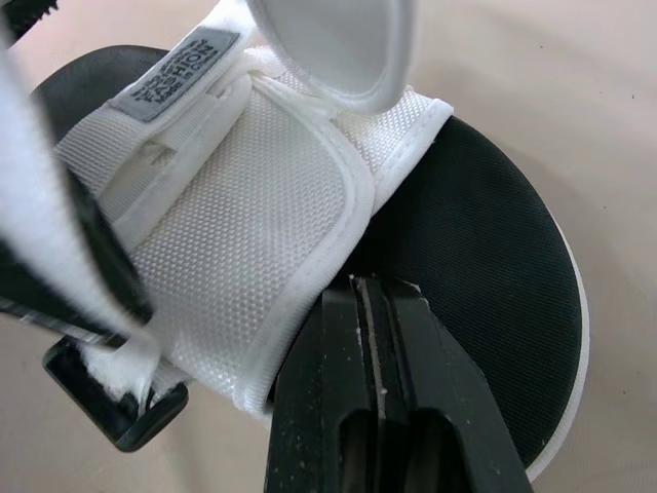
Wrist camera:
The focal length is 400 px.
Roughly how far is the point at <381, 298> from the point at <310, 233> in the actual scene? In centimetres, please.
2.7
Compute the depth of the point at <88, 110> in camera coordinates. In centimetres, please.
12.0
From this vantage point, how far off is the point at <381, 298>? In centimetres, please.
7.5
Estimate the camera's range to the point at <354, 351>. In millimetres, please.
63
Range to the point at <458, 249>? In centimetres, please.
10.5
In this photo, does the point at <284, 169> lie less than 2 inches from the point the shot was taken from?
no
